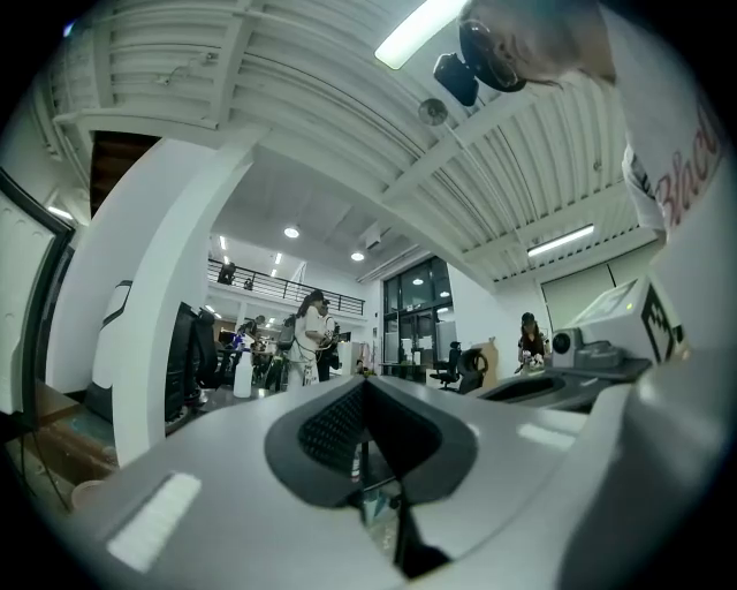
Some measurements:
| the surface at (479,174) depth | 140.9 centimeters |
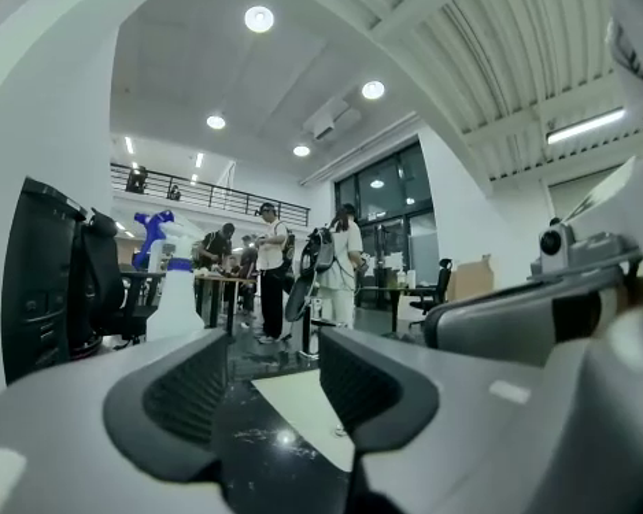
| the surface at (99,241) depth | 81.7 centimeters |
